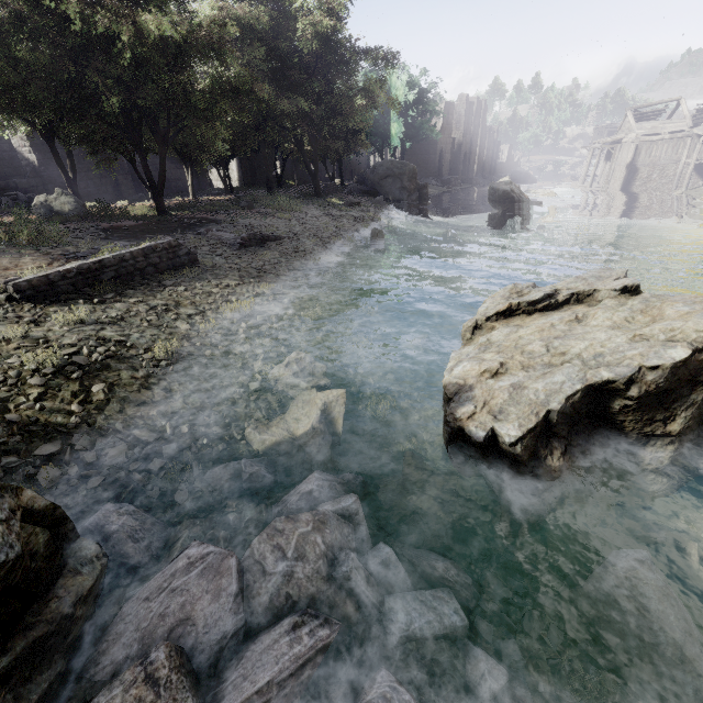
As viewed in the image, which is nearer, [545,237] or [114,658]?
[114,658]

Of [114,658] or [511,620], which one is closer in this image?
[114,658]

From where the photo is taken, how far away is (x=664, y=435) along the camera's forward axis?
3.67 m

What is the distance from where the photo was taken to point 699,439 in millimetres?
3807

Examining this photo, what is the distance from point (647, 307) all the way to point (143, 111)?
14.7m

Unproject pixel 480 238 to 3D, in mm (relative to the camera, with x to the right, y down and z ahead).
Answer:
(7327, -6391, 19953)

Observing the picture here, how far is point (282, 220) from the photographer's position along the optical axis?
1577 centimetres

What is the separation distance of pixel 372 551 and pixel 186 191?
37.5 meters

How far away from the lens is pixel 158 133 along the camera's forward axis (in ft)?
41.1

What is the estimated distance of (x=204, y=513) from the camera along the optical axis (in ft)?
12.8

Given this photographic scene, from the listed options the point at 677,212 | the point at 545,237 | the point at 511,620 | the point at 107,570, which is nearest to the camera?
the point at 107,570

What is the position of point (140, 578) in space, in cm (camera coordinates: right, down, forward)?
(-187, 200, 311)

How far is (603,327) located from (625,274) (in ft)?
8.86

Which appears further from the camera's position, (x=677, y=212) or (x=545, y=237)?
(x=677, y=212)

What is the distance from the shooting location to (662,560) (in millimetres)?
3898

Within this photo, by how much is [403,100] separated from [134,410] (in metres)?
39.0

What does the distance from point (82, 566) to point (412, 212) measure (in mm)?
27882

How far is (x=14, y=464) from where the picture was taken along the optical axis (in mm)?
3568

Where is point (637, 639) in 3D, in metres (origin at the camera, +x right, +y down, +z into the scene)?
(2.39, 2.41, 2.93)

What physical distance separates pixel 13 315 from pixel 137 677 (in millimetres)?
6056

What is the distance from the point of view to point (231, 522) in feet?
12.5

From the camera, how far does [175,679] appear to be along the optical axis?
215 centimetres

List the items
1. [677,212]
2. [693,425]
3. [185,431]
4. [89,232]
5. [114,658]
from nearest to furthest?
[114,658]
[693,425]
[185,431]
[89,232]
[677,212]
